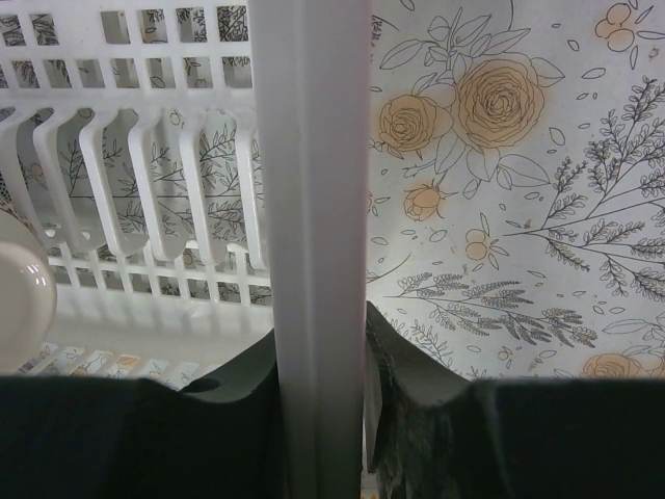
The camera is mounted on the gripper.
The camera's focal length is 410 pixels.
> The spot at pixel <552, 276>: more than 0.3 meters from the lens or not?
No.
> closer one? the spot at pixel <602, 43> / the spot at pixel <74, 319>
The spot at pixel <602, 43>.
> How far back from the lens is the spot at pixel <89, 329>?
0.294 meters.
